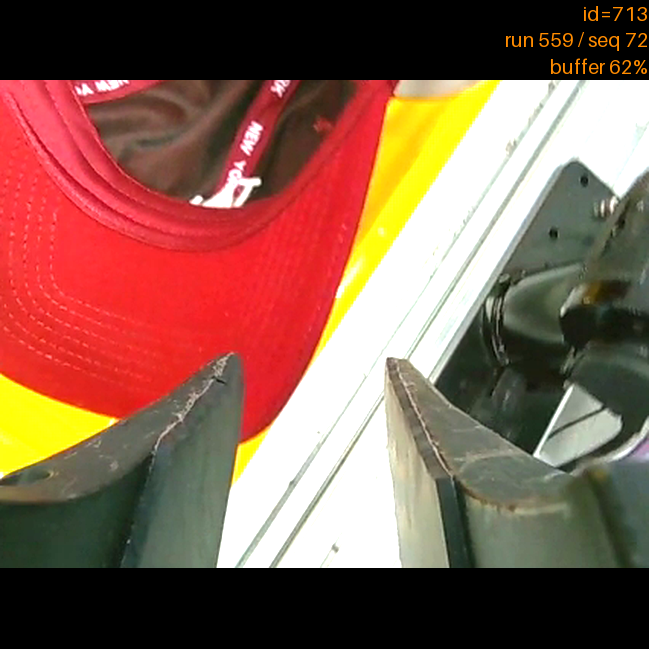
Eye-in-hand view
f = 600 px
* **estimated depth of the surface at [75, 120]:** 255 millimetres.
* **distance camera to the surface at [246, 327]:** 253 millimetres.
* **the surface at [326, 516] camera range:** 290 millimetres.
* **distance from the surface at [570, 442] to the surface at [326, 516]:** 135 millimetres.
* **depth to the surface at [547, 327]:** 282 millimetres.
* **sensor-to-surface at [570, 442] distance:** 316 millimetres.
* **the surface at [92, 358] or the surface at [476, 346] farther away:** The surface at [476, 346].
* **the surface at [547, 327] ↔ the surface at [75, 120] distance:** 233 millimetres.
